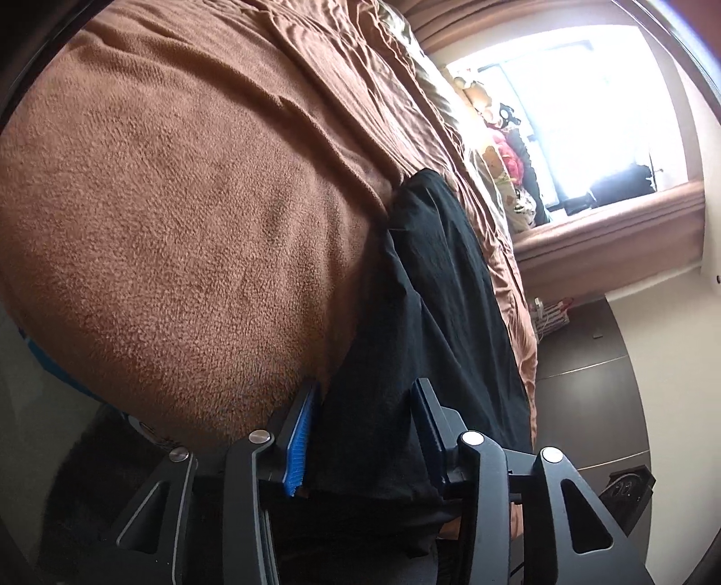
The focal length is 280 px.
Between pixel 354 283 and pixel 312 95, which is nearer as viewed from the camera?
pixel 354 283

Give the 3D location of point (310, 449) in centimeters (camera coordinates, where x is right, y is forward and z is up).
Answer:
(-1.8, 8.6, -4.8)

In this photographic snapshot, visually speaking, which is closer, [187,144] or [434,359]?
[187,144]

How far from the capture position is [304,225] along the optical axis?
13.1 centimetres

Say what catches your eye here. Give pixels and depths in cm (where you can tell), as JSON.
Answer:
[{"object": "blanket", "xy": [180, 203], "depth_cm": 7.9}, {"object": "pants", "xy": [441, 292]}]

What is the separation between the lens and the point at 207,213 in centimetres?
8.8

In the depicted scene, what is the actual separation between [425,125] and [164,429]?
0.647m

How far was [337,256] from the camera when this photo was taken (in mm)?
146

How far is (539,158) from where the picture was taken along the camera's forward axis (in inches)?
71.33

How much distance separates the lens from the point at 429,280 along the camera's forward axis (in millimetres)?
160

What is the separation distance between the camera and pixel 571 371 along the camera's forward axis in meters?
1.437

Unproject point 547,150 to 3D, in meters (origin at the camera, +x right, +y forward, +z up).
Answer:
(1.642, 1.728, 1.403)

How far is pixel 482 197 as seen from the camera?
667mm

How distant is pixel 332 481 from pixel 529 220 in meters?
1.991

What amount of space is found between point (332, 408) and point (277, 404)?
0.022 m

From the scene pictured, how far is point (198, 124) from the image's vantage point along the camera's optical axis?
0.087m

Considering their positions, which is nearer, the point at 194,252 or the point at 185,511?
the point at 185,511

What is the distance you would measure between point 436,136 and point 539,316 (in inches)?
59.18
